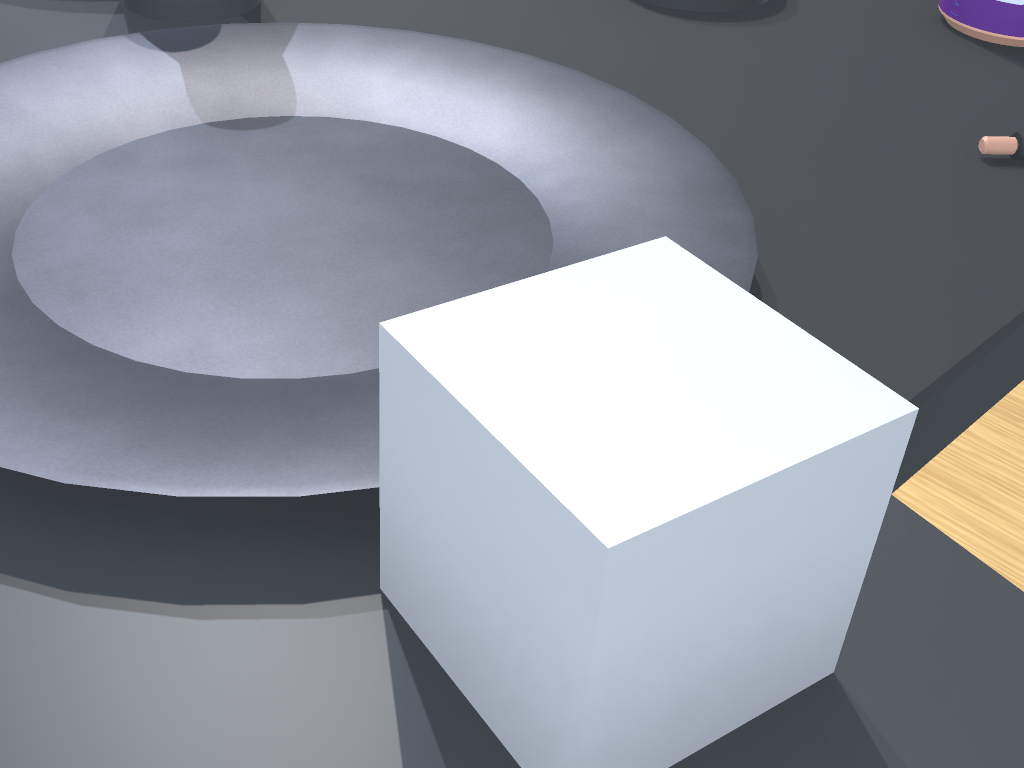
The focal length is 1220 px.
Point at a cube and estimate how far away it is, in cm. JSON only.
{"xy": [627, 503], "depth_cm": 15.5}
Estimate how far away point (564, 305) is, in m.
0.19
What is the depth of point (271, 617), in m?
0.21
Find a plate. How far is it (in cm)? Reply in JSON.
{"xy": [293, 233], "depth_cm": 31.0}
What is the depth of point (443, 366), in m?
0.18
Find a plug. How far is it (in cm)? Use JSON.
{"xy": [1004, 145], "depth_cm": 37.9}
